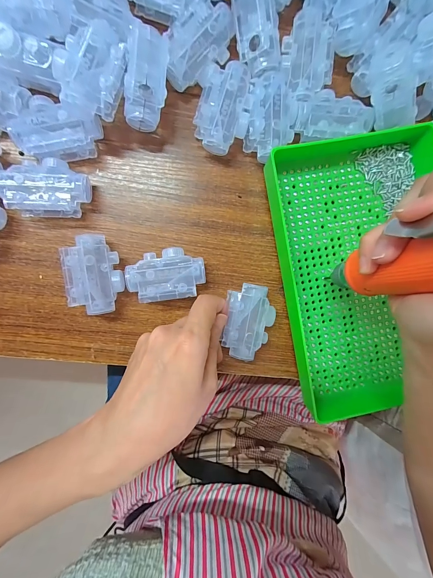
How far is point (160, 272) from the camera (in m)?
0.223
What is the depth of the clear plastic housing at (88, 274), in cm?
23.3
